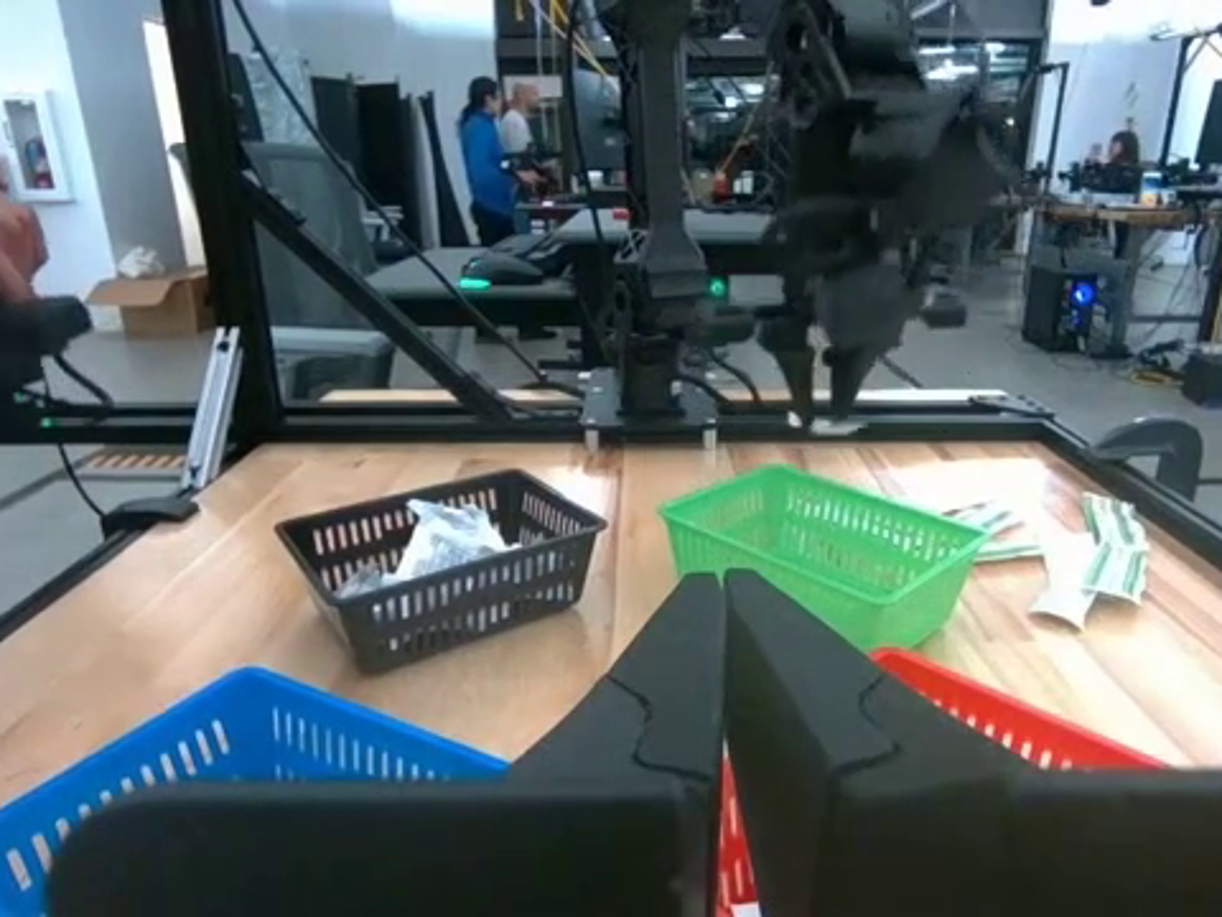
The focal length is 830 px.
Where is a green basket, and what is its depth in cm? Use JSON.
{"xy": [871, 559], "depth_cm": 50.1}
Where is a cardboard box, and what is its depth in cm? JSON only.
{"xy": [164, 304], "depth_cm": 398.6}
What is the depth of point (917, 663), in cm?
33.4
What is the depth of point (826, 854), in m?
0.065
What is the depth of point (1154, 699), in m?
0.409
